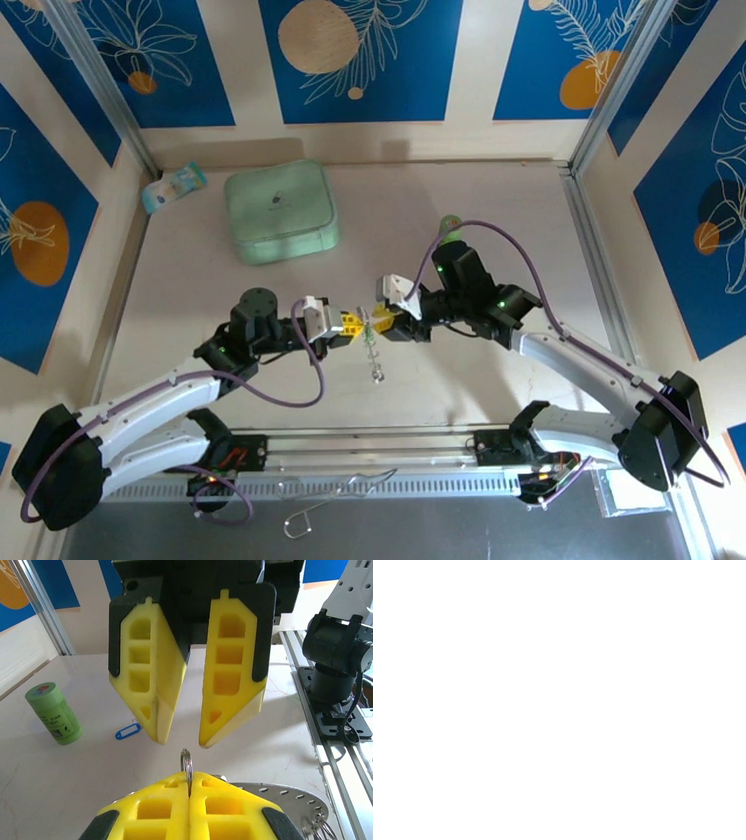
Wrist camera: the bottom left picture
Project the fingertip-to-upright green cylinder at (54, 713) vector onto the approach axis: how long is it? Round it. 26 centimeters
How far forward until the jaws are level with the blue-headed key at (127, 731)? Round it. 28 centimeters
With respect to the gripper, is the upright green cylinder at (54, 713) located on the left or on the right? Left
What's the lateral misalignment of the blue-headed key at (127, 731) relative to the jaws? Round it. Left by 11 centimeters
